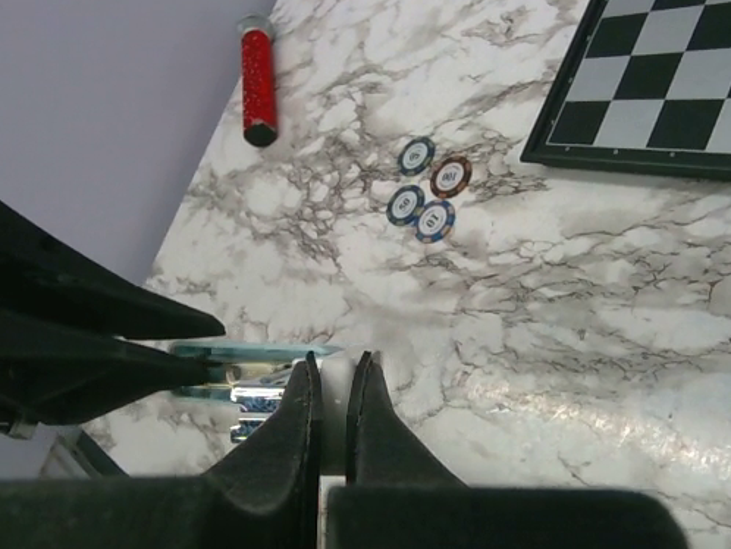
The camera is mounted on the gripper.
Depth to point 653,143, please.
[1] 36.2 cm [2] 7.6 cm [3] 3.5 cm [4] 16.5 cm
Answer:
[1]
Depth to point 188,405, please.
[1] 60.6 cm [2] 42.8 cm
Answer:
[1]
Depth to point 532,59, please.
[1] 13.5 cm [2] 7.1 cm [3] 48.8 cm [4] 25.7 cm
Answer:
[3]
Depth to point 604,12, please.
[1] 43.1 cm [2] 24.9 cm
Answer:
[1]
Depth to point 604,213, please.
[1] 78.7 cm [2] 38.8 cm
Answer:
[2]
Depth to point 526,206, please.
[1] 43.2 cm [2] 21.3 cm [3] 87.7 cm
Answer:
[1]
